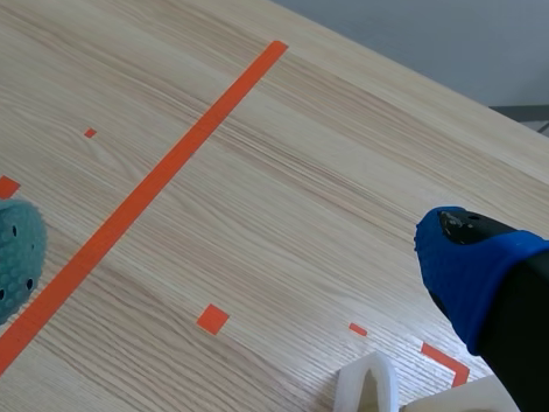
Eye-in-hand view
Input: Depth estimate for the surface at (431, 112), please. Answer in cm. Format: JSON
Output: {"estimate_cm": 52.7}
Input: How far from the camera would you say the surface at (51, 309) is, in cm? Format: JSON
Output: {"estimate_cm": 34.7}
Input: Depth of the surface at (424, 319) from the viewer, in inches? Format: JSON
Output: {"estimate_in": 15.5}
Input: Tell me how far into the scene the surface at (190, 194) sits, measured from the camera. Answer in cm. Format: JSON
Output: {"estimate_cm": 41.9}
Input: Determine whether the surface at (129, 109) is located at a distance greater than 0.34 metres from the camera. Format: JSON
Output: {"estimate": true}
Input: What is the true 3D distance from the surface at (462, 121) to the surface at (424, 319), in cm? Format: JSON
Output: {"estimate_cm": 25.1}
